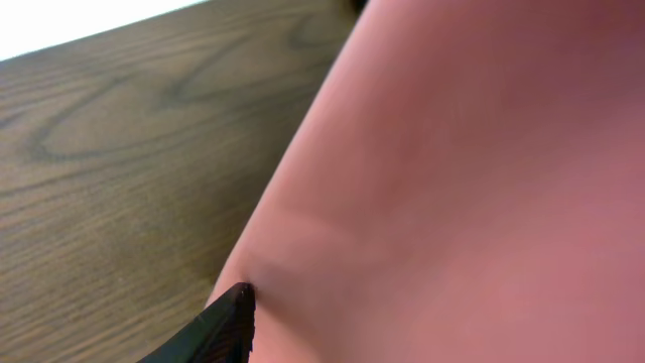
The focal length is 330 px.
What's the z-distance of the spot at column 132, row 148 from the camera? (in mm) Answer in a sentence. The spot at column 132, row 148 has a depth from the camera of 263 millimetres.
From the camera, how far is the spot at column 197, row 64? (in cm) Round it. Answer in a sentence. Measured from the camera, the spot at column 197, row 64 is 31 centimetres away.
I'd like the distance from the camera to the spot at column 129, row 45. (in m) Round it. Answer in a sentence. The spot at column 129, row 45 is at a depth of 0.31 metres.
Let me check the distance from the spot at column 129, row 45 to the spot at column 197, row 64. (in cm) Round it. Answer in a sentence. As the crow flies, the spot at column 129, row 45 to the spot at column 197, row 64 is 7 centimetres.
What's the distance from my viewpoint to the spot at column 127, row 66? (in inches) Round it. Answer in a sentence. Looking through the camera, the spot at column 127, row 66 is about 12 inches away.
